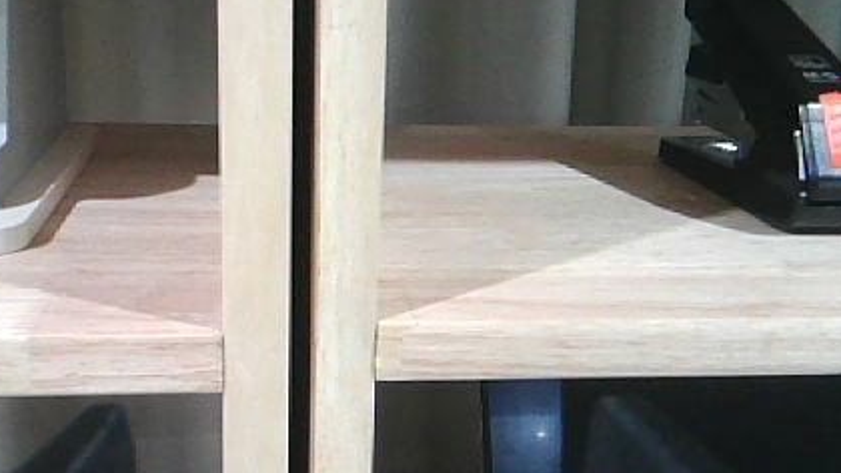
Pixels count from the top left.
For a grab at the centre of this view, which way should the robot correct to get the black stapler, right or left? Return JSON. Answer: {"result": "right"}
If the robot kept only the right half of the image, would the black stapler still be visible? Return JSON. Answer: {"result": "yes"}
